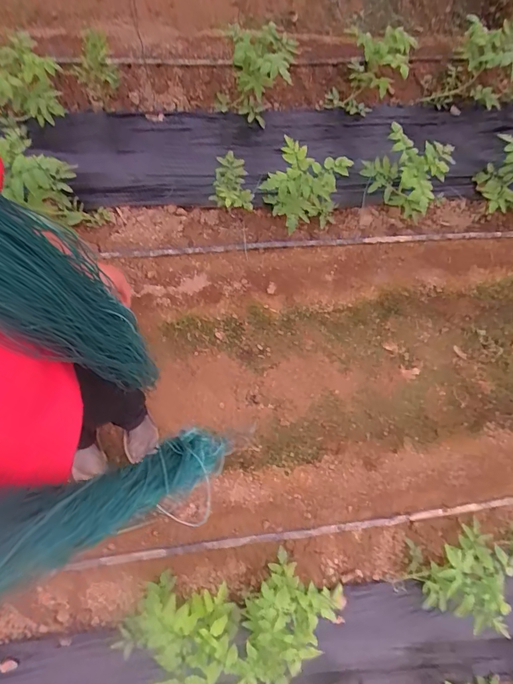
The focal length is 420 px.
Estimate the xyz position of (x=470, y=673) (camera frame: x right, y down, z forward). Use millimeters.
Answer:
(591, 917, 1167)

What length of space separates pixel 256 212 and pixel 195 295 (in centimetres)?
38.9

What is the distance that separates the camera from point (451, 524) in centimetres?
128.3

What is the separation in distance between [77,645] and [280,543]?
61.0cm

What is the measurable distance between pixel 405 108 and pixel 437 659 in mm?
1929

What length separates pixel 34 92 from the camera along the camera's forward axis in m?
1.369

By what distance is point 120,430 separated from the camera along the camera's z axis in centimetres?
135.1

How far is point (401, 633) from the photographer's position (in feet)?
3.974

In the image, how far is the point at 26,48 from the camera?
1.306m

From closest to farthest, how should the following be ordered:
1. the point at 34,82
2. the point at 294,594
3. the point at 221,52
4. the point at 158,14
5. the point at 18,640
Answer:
1. the point at 294,594
2. the point at 18,640
3. the point at 34,82
4. the point at 221,52
5. the point at 158,14

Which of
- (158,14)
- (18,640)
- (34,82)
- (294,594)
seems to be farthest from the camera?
(158,14)

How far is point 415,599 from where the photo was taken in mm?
1242

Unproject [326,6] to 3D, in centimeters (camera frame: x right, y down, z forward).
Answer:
(27.8, -133.4, 168.0)

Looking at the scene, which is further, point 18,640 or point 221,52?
point 221,52

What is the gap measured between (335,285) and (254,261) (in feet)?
0.935

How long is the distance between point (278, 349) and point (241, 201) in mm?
495

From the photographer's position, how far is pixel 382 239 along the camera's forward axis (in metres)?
1.463

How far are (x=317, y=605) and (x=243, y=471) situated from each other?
414 millimetres

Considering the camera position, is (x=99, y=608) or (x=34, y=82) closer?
(x=99, y=608)

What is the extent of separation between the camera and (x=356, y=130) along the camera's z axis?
5.382 ft

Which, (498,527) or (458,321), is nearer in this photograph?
(498,527)

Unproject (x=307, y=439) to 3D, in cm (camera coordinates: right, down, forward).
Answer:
(16.9, 32.0, 139.0)

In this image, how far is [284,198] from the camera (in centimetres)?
135.7
